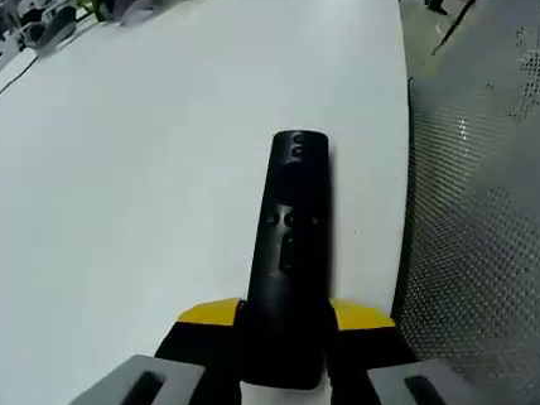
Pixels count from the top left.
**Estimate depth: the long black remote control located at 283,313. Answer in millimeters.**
About 100 mm

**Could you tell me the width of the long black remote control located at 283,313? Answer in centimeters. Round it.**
About 4 cm

